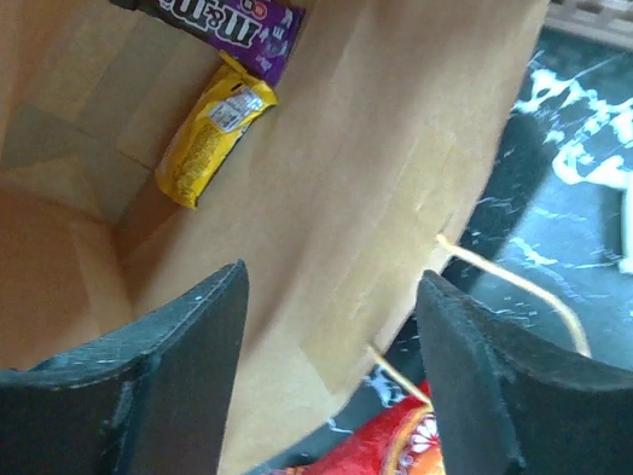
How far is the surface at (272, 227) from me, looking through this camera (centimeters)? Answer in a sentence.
From where the picture was taken, the surface at (272, 227) is about 34.7 centimeters away.

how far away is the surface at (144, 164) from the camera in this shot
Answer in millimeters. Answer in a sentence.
The surface at (144, 164) appears at a camera distance of 405 millimeters.

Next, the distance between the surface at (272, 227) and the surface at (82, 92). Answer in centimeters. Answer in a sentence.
The segment joining the surface at (272, 227) and the surface at (82, 92) has a length of 17.8 centimeters.

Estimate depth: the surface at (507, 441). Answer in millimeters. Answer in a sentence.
Looking through the camera, the surface at (507, 441) is about 69 millimeters away.

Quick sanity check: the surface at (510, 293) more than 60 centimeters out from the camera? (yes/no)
No.

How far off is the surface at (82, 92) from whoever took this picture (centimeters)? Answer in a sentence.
The camera sees the surface at (82, 92) at a depth of 35.9 centimeters.

